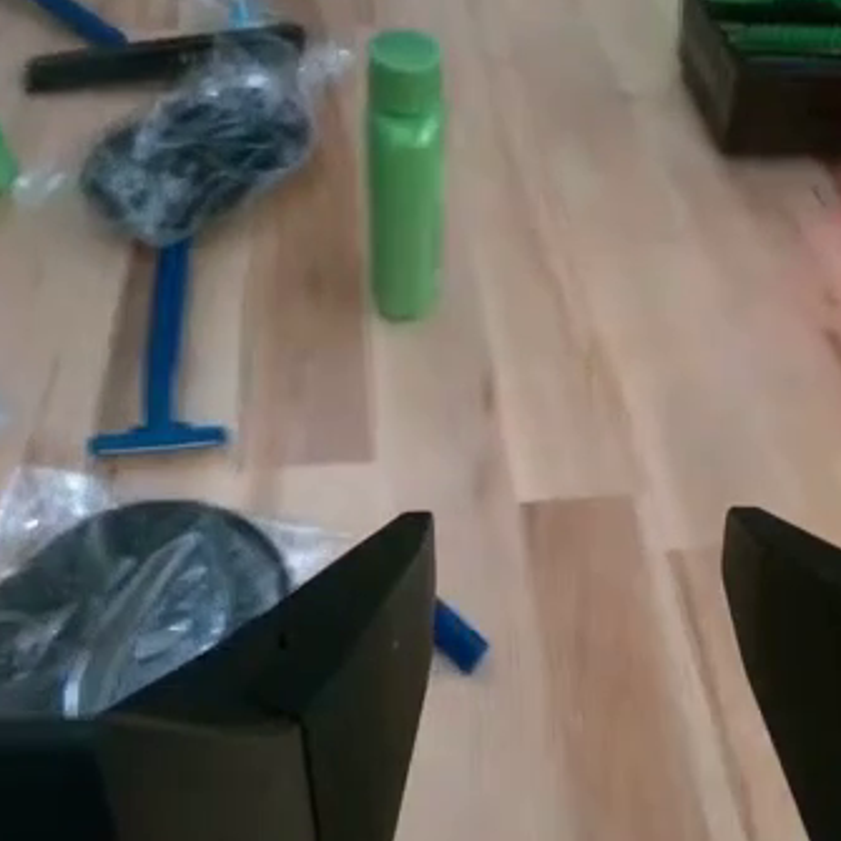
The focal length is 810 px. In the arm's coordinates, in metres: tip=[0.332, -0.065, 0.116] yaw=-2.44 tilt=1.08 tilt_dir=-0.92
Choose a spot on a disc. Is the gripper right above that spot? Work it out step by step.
Disc: pixel (109, 613)
Going straight down, the gripper lands at: (513, 802)
Offset right in the picture ≈ -0.104 m
Offset up in the picture ≈ 0.036 m
Picture right, in the arm's axes = (cos(yaw), sin(yaw)) = (cos(-2.44), sin(-2.44)) = (-0.764, -0.645)
Picture up, in the arm's axes = (-sin(yaw), cos(yaw)) = (0.645, -0.764)
Move = offset right · picture right + offset up · picture up = -0.104 · (-0.764, -0.645) + 0.036 · (0.645, -0.764) = (0.103, 0.040) m
Goal = tip + move = (0.332, -0.065) + (0.103, 0.040) = (0.435, -0.025) m
Distance to move = √(0.103² + 0.040²) = 0.110 m
Lined up (within 0.02 m)? 0.110 ≥ 0.02, so no
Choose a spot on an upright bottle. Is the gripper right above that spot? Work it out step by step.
Upright bottle: pixel (405, 174)
Going straight down, the gripper lands at: (513, 802)
Offset right in the picture ≈ -0.041 m
Offset up in the picture ≈ 0.163 m
Picture right, in the arm's axes = (cos(yaw), sin(yaw)) = (cos(-2.44), sin(-2.44)) = (-0.764, -0.645)
Picture up, in the arm's axes = (-sin(yaw), cos(yaw)) = (0.645, -0.764)
Move = offset right · picture right + offset up · picture up = -0.041 · (-0.764, -0.645) + 0.163 · (0.645, -0.764) = (0.136, -0.098) m
Goal = tip + move = (0.332, -0.065) + (0.136, -0.098) = (0.468, -0.163) m
Distance to move = √(0.136² + (-0.098)²) = 0.168 m
Lined up (within 0.02 m)? 0.168 ≥ 0.02, so no
